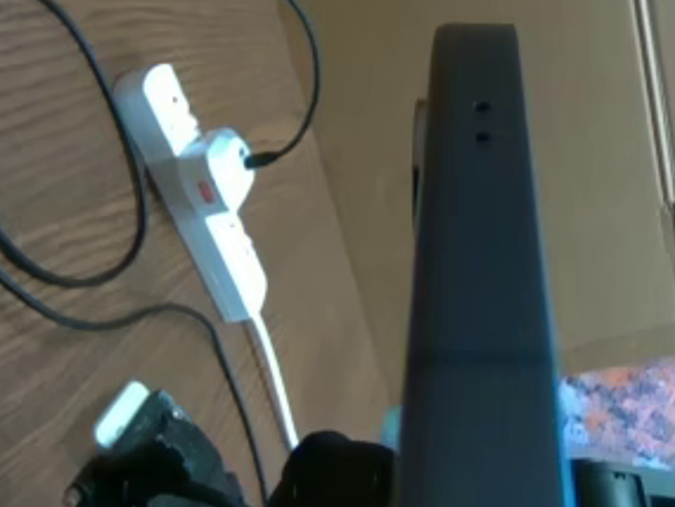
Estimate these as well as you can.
Pixel 526,3 is at a depth of 0.921 m.
The camera depth at pixel 408,72 is 0.976 m.
The estimated depth of pixel 261,387 from the camera is 0.685 m.
Relative to the camera, pixel 524,15 sits at a depth of 0.927 m.
Measured in 3D, the distance from pixel 261,387 to pixel 408,72 is 0.476 m.
The direct distance between pixel 526,3 and pixel 579,294 works out to 0.388 m.
Pixel 489,17 has a depth from the camera of 0.937 m.
